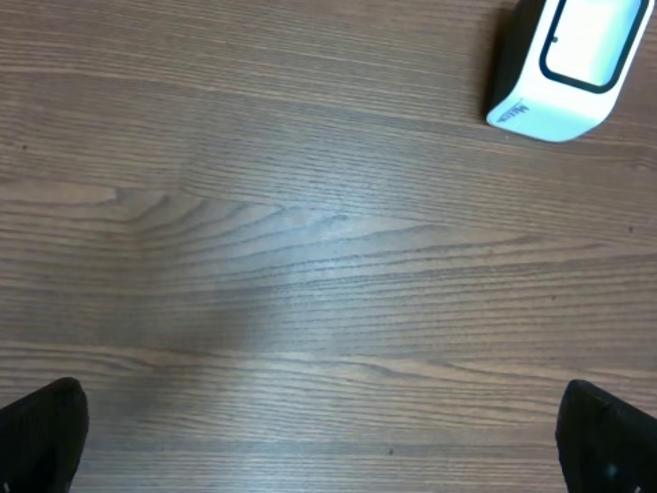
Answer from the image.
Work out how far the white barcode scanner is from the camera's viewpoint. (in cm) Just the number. 34
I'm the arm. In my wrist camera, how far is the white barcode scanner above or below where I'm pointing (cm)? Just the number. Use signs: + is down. -7
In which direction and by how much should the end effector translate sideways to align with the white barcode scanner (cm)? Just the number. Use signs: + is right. 20
